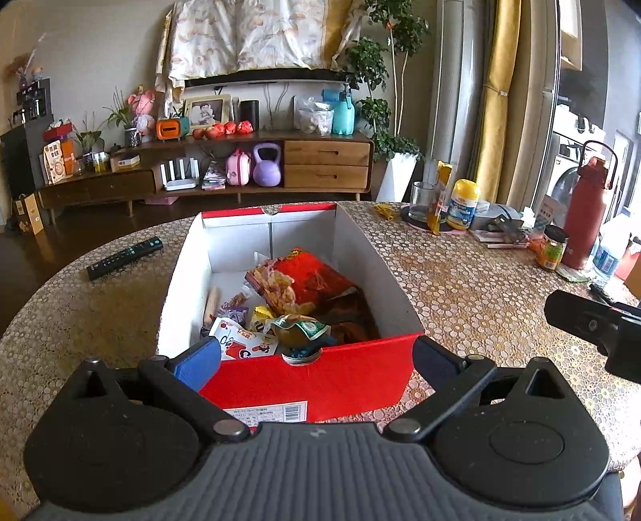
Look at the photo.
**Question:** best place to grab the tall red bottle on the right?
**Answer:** loop handle on top

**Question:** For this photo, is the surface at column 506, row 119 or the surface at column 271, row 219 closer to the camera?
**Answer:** the surface at column 271, row 219

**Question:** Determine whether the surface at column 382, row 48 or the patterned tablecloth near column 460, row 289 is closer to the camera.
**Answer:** the patterned tablecloth near column 460, row 289

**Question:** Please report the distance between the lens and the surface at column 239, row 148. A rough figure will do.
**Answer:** roughly 1.7 m

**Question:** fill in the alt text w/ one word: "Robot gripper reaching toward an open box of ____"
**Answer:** Snacks

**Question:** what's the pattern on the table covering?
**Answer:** small brown and cream pebble-like shapes

